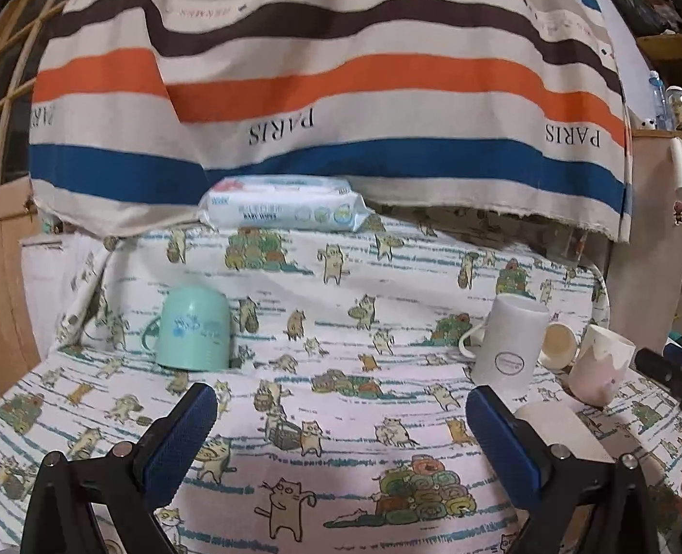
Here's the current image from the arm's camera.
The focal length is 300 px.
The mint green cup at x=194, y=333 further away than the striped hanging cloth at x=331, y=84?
no

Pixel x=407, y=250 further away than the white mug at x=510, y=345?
yes

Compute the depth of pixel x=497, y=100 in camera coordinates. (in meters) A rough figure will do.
0.34 m

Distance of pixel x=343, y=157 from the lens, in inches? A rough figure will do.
17 in

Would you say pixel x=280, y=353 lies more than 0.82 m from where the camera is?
no

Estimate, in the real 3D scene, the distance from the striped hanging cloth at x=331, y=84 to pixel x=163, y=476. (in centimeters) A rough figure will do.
48 cm

